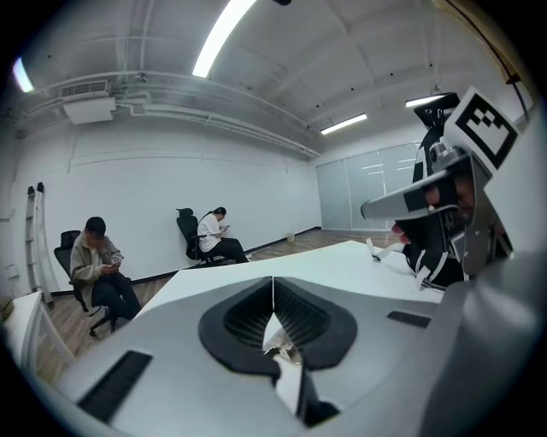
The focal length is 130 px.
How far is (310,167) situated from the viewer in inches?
183.44

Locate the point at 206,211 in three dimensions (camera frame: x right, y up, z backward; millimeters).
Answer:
(-1253, 117, -2258)

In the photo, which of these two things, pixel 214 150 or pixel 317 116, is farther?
pixel 317 116

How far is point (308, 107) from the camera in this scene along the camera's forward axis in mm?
2930

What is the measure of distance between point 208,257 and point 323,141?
506.0 cm

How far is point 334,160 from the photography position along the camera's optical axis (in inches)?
157.51

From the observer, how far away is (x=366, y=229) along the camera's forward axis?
135.92 inches

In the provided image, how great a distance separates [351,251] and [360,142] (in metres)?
4.373

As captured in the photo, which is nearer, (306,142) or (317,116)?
(317,116)

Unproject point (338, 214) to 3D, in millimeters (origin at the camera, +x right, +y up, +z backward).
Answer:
(2209, 96, -4139)

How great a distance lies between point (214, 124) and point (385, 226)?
15.969 ft

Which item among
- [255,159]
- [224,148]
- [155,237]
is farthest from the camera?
[255,159]

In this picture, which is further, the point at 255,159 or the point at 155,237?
the point at 255,159

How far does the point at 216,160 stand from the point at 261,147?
1371mm

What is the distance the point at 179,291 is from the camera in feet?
1.097

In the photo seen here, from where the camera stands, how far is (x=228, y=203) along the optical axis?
8.431ft

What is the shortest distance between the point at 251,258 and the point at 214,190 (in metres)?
1.564

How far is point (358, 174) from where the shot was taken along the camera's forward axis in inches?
136.04

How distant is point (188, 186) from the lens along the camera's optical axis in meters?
2.026

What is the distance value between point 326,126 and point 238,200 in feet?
12.581

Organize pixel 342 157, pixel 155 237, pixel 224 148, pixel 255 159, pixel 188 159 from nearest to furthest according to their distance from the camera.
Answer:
pixel 155 237
pixel 188 159
pixel 224 148
pixel 255 159
pixel 342 157

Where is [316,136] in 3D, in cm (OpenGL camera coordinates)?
(163.3, 304.7, -427.7)

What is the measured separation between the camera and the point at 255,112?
2638 millimetres
